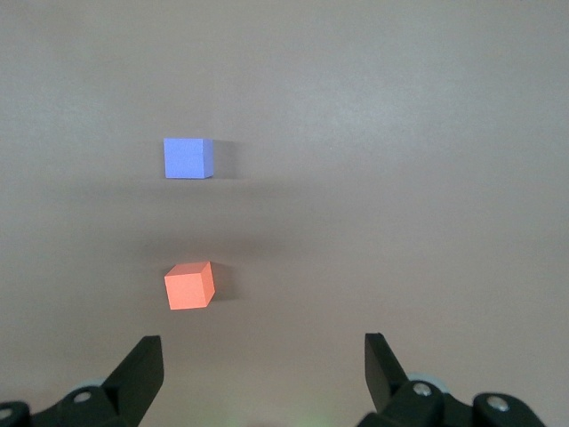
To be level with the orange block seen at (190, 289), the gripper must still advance 393 millimetres.
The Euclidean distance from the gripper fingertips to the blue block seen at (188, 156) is 406 millimetres.
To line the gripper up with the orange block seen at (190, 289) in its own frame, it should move 143 millimetres to the left and 109 millimetres down.
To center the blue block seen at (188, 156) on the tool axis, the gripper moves 133 millimetres to the left and 106 millimetres up.
